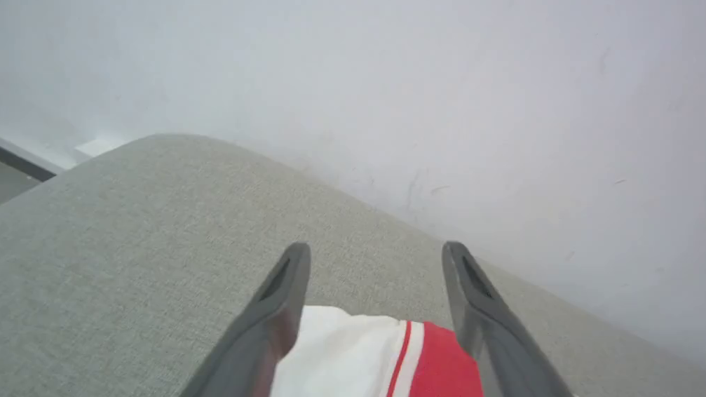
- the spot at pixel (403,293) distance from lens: 28 cm
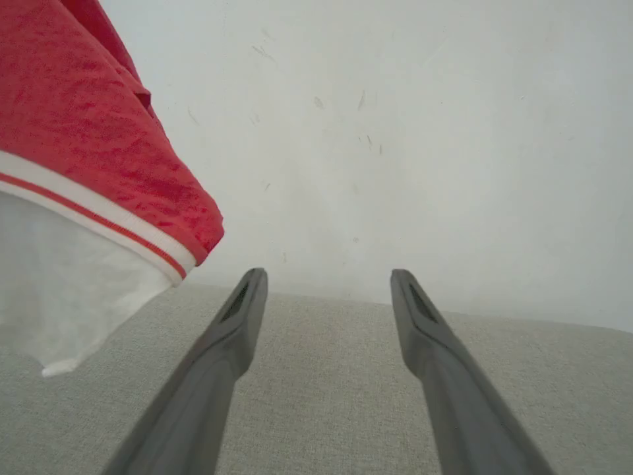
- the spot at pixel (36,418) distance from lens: 24 cm
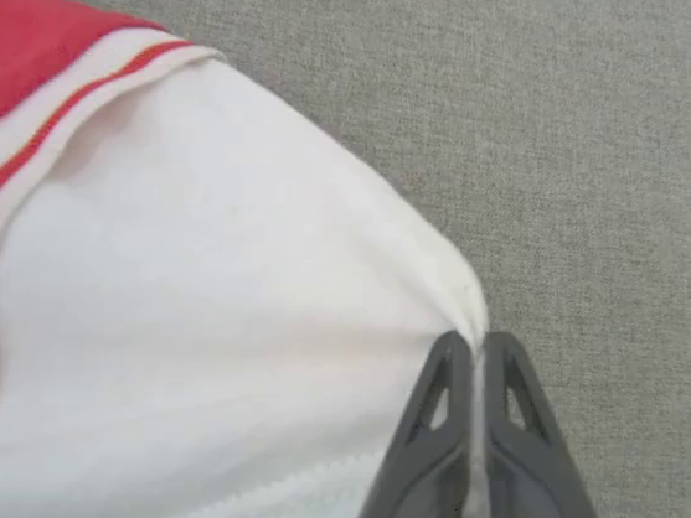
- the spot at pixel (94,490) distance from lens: 13 cm
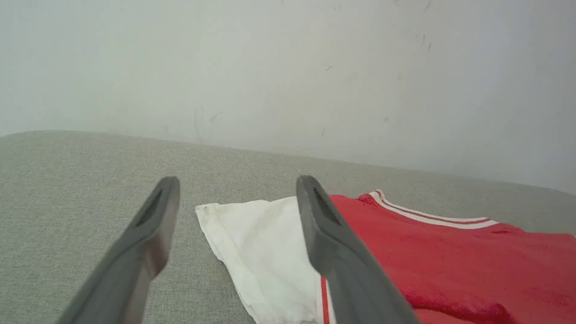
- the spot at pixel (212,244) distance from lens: 26 cm
